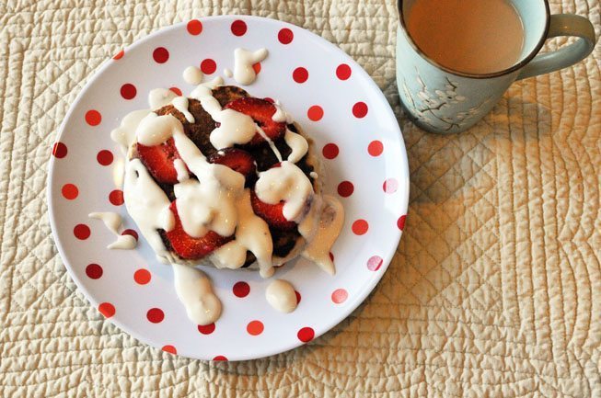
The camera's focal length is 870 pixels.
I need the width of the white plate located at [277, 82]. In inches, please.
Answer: Something like 9.8 inches.
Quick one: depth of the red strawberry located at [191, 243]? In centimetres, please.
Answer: I'd estimate 56.5 centimetres.
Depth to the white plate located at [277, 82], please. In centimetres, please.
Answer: Somewhere near 63.1 centimetres.
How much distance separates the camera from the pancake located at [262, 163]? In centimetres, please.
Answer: 58.2 centimetres.
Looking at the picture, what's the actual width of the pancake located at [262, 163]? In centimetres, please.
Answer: Best guess: 12.8 centimetres.
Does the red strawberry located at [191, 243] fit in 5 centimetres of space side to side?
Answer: yes
